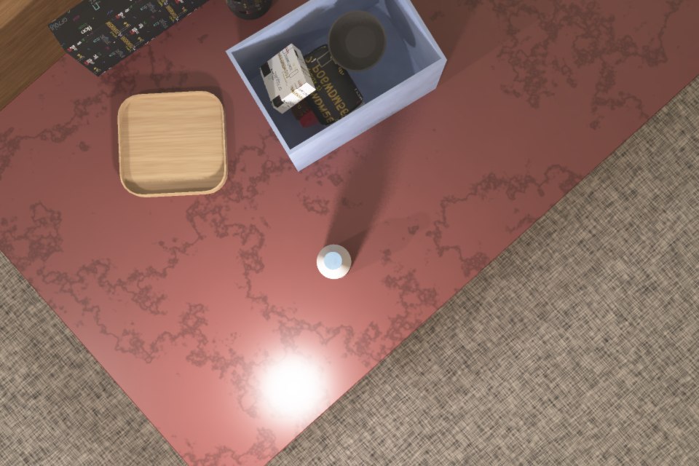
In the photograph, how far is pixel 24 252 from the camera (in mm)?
1681

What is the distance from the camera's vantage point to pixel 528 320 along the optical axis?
245.6cm

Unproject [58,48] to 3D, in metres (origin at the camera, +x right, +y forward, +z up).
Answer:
(-0.654, 2.034, 0.415)

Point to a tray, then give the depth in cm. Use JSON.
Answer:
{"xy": [172, 144], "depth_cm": 168.5}

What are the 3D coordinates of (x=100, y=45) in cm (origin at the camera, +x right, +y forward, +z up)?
(-43.3, 157.5, 32.7)

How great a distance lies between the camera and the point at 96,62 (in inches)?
64.12

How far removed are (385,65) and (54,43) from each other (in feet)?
2.596

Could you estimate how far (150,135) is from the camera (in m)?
1.686

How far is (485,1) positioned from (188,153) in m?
0.624

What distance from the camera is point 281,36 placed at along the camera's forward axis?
154.8 cm

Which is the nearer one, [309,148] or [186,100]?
[309,148]

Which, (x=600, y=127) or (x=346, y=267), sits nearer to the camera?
(x=346, y=267)

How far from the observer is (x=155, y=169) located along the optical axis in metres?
1.683

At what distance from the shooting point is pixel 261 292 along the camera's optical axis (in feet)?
5.483

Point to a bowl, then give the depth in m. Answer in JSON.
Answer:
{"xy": [357, 41], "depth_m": 1.548}

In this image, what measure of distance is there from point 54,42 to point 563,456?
1.655 meters

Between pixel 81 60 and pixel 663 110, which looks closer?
pixel 81 60

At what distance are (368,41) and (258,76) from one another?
0.825 ft

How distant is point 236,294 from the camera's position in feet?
5.484
